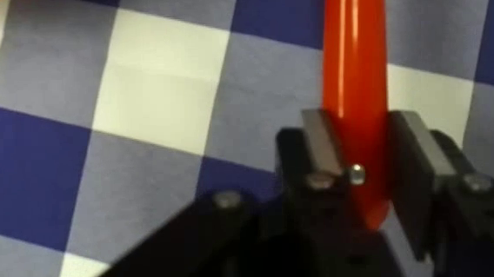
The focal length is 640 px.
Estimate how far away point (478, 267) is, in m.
0.107
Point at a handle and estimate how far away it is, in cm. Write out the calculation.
Location: (354, 69)
Opposite edges: (323, 64), (386, 63)
Size in pixels = sqrt((386 - 323)^2 + (64 - 63)^2) = 63 px
Actual size: about 1.6 cm
Depth = focal length * actual size / size in pixels = 640 * 1.6 / 63 = 16.3 cm
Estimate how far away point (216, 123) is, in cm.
21.4
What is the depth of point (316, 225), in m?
0.112
